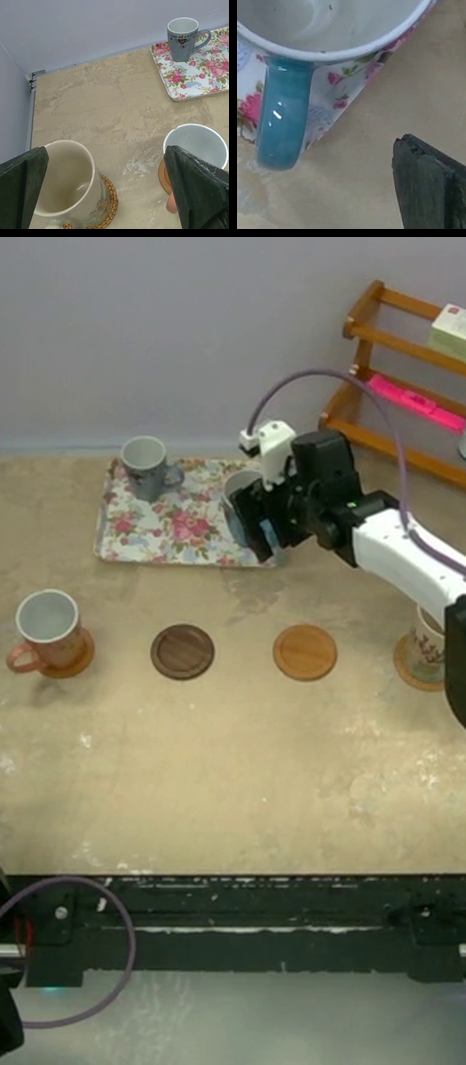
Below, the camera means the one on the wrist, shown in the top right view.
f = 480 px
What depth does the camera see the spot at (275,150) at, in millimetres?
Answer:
Roughly 166 millimetres.
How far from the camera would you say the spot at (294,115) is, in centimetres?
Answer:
Depth: 16.2 centimetres.
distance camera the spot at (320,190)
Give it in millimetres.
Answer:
About 256 millimetres.
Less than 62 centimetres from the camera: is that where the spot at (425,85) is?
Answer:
yep
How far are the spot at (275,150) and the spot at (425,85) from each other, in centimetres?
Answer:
About 12.4 centimetres, straight-line.
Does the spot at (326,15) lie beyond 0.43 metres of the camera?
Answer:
nope
